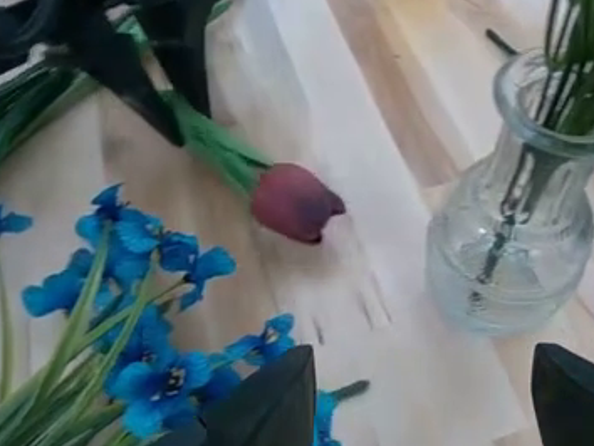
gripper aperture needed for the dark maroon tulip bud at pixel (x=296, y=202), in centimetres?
4.4
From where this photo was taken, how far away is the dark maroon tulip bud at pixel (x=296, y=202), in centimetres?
27.5
